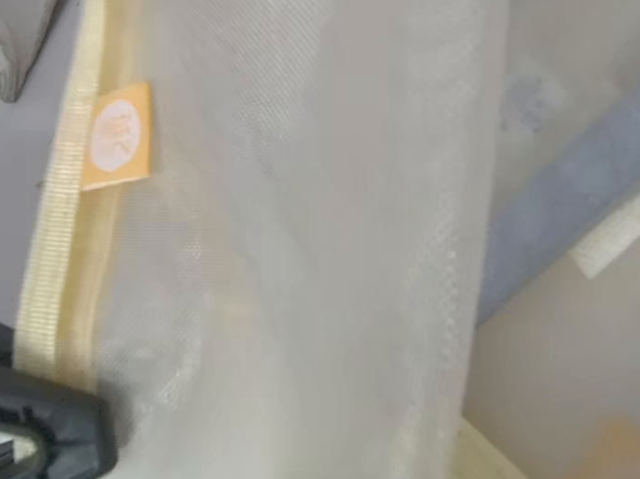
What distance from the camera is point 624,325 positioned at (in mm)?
97

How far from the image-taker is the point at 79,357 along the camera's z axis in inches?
5.34

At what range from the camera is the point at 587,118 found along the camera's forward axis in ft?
0.325

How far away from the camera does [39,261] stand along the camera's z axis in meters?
0.134

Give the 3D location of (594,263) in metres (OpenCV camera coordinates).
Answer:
(0.042, 0.003, 0.100)

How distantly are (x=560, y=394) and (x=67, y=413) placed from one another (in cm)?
9.3

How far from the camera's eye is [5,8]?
24.7 centimetres

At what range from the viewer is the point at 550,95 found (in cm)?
10.1

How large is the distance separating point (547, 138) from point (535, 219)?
0.012m

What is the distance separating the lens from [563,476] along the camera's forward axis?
99mm

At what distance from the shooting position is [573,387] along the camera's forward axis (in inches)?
3.95

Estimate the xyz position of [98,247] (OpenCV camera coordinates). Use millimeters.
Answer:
(-50, 2, 136)

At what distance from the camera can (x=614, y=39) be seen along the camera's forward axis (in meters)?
0.098

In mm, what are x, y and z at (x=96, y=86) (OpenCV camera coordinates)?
(-53, -34, 141)
